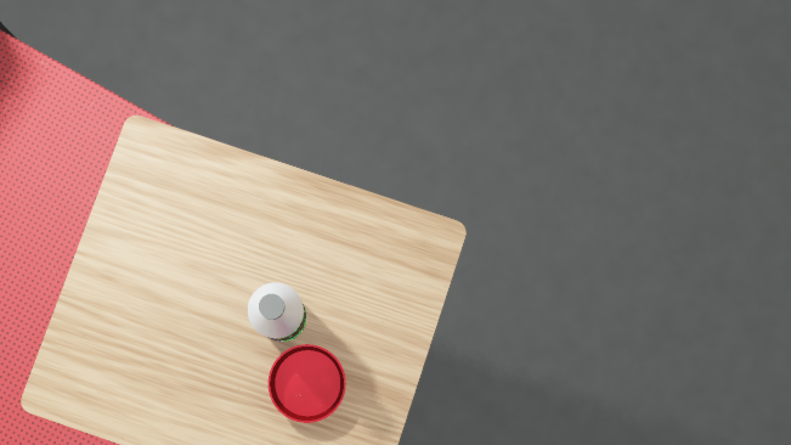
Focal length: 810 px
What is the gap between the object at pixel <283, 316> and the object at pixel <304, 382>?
around 1.1 cm
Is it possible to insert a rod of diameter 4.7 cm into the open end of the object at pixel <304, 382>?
yes
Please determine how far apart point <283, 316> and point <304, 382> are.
around 18.0 cm
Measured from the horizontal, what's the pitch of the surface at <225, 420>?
around 0°
